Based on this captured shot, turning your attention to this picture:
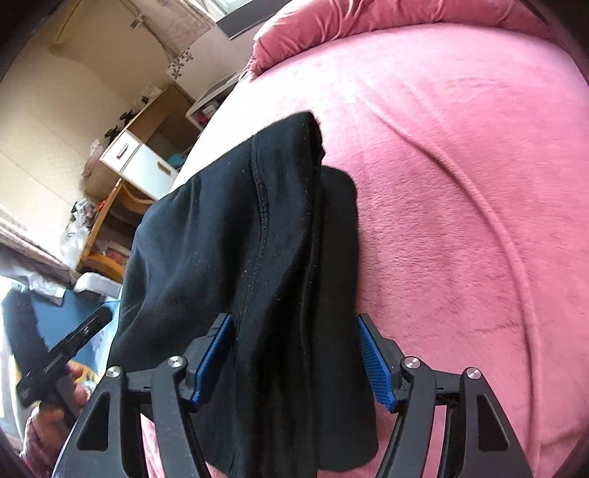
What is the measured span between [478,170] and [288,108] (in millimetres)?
312

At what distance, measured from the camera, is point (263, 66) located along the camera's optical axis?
24.63 inches

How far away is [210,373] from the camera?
0.076m

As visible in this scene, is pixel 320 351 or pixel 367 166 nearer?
pixel 320 351

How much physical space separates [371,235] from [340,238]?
44 mm

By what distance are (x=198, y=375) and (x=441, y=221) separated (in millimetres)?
163

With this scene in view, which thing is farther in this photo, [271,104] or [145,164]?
[145,164]

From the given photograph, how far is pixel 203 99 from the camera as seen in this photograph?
48.21 inches

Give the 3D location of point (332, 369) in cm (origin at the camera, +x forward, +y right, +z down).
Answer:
(9.2, 1.8, 5.1)

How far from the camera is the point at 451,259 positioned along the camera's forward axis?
118 mm

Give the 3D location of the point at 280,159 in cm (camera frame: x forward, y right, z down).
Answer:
(12.6, -0.7, -5.7)

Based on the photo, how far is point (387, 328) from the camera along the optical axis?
123mm

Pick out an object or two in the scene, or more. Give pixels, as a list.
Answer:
- pants (265, 257)

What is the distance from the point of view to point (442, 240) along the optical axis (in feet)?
0.411

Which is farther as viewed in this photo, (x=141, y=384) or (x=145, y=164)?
(x=145, y=164)

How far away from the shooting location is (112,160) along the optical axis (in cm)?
94.6

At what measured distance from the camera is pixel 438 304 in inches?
4.41

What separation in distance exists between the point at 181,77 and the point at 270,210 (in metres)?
1.898
